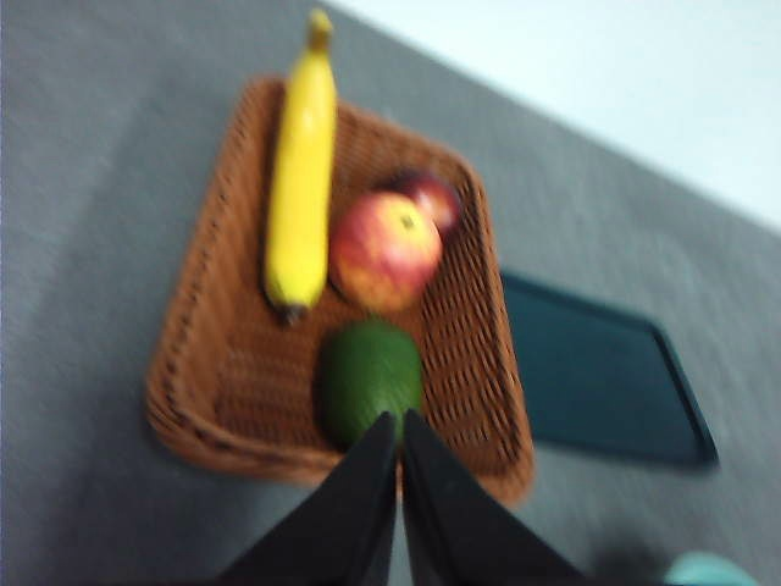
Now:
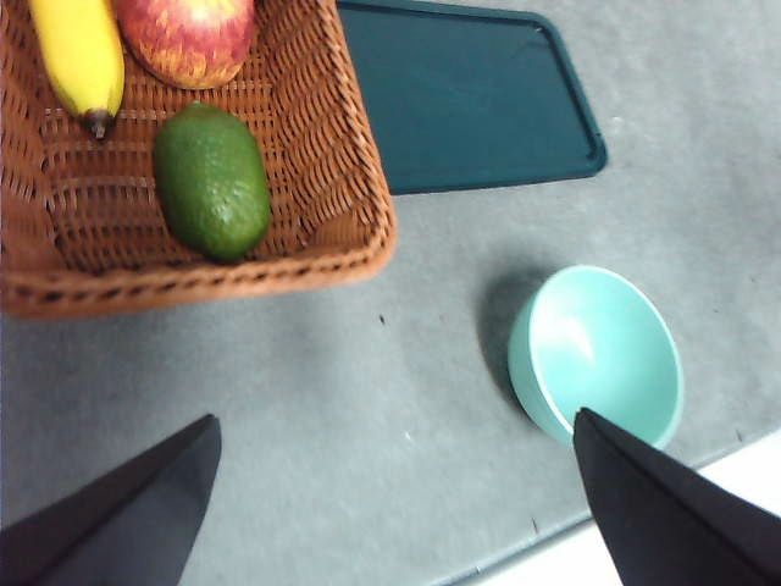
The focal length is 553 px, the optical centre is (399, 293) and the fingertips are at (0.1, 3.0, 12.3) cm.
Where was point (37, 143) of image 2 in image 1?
[231, 318]
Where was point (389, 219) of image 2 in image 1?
[529, 458]
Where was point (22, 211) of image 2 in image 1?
[203, 369]
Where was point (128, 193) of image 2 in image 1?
[290, 379]
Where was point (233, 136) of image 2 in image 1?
[406, 344]
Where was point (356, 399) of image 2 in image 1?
out of view
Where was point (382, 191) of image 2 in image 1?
[525, 430]
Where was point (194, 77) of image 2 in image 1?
[376, 300]
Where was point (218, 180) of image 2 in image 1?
[385, 377]
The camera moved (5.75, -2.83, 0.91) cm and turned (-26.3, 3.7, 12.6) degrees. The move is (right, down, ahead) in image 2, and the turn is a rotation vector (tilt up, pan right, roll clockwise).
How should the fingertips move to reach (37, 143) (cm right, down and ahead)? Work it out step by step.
Match in image 1: (231, 318)
Lens distortion: small
Corrected for the turn = (231, 318) rotated by (26.3, -3.7, -12.6) degrees = (157, 96)
Disparity in x = 157 - 37 = 120 px
Pixels from centre = 157 - 399 = -242 px
Depth = (focal length × move right - pixels from centre × move ahead) / disparity = (553 × 5.75 - (-242) × 0.91) / 120 = (3179.75 - (-220.22)) / 120 = 3399.97 / 120 = 28.3 cm
Right of the camera = (x - centre x) × depth / focal length = (37 - 399) × 28.3 / 553 = -18.5 cm
Down from the camera = (y - centre y) × depth / focal length = (143 - 293) × 28.3 / 553 = -7.7 cm
Offset = (right, down, depth) - fingertips = (-18.5, -7.7, 28.3) - (0.1, 3.0, 12.3) = (-18.6, -10.7, 16.0) cm
Would the fingertips close on that exact spot? no
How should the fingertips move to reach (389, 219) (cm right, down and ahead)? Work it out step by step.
Match in image 1: (529, 458)
Lens distortion: small
Corrected for the turn = (529, 458) rotated by (26.3, -3.7, -12.6) degrees = (494, 173)
Disparity in x = 494 - 389 = 105 px
Pixels from centre = 494 - 399 = 95 px
Depth = (focal length × move right - pixels from centre × move ahead) / disparity = (553 × 5.75 - 95 × 0.91) / 105 = (3179.75 - 86.45) / 105 = 3093.3 / 105 = 29.5 cm
Right of the camera = (x - centre x) × depth / focal length = (389 - 399) × 29.5 / 553 = -0.5 cm
Down from the camera = (y - centre y) × depth / focal length = (219 - 293) × 29.5 / 553 = -3.9 cm
Offset = (right, down, depth) - fingertips = (-0.5, -3.9, 29.5) - (0.1, 3.0, 12.3) = (-0.6, -6.9, 17.2) cm
Would the fingertips close on that exact spot? no
